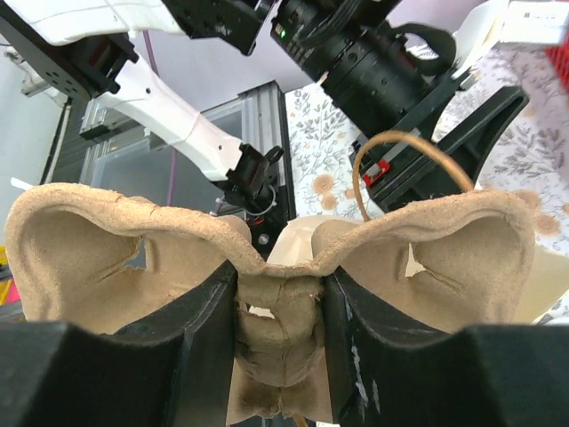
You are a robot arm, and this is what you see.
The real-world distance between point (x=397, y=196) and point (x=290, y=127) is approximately 53.0 centimetres.
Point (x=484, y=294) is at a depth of 13.4 centimetres.
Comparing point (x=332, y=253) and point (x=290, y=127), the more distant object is point (x=290, y=127).
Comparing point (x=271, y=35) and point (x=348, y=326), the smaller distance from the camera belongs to point (x=348, y=326).
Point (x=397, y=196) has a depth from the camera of 21.8 centimetres.
